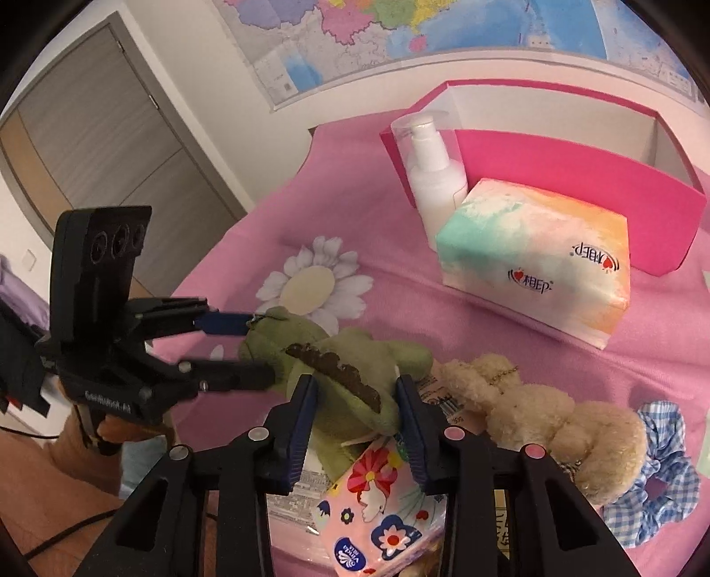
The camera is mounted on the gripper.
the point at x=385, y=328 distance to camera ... 201 mm
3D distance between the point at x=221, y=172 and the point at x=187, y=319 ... 1341 mm
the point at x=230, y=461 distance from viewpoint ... 63 mm
